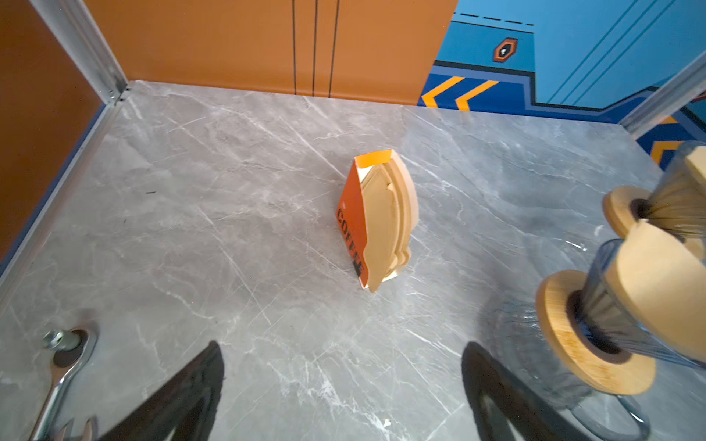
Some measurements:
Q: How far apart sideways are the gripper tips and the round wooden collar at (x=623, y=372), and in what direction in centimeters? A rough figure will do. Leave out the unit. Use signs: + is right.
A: 24
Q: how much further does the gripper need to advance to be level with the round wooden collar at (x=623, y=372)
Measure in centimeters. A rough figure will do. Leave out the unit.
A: 7
